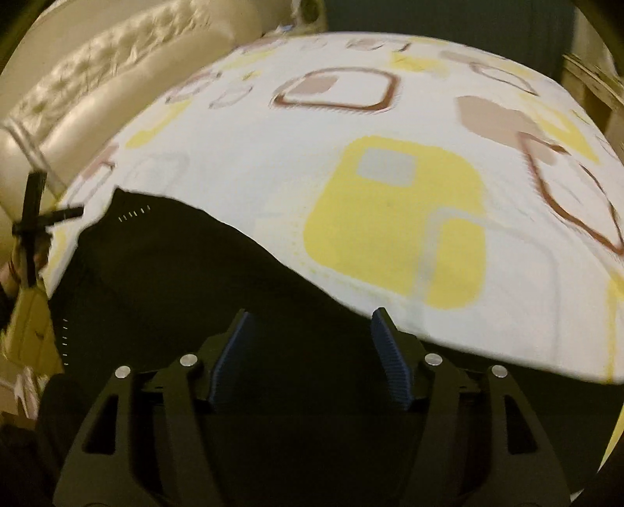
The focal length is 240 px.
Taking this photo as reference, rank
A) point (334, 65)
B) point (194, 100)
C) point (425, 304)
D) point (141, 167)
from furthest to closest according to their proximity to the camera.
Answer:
1. point (194, 100)
2. point (334, 65)
3. point (141, 167)
4. point (425, 304)

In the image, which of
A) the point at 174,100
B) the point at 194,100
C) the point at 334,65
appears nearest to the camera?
the point at 334,65

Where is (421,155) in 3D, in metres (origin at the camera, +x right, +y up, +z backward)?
(0.141, 0.127, -0.272)

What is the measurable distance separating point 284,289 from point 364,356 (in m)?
0.09

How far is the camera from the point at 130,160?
1.574 ft

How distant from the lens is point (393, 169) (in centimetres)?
26.7

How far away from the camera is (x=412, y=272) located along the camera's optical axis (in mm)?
199

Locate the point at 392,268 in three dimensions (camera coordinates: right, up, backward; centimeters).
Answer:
(7.0, -1.4, -20.5)

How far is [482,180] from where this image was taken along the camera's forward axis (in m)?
0.23

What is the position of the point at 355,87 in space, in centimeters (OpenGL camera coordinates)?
(8.7, 34.0, -40.8)

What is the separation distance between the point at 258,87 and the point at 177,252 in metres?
0.51

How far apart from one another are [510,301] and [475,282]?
4.3 centimetres

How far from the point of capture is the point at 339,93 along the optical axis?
40.3cm

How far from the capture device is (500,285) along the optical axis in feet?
0.56

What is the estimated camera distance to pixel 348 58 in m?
0.55

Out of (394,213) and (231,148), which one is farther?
(231,148)

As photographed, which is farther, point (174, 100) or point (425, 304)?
point (174, 100)

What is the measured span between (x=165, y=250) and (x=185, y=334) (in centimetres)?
11.0

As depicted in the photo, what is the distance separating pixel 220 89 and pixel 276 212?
61.1 cm

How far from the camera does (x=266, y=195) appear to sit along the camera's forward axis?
281mm

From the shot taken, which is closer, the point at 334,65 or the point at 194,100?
the point at 334,65

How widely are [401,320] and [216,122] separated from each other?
509mm

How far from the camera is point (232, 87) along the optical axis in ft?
1.85
